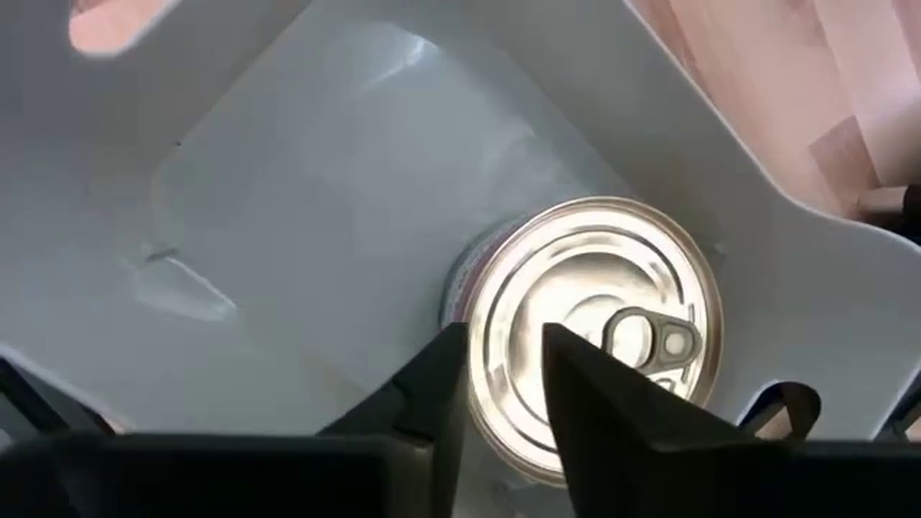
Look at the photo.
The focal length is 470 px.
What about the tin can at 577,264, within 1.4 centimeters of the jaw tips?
no

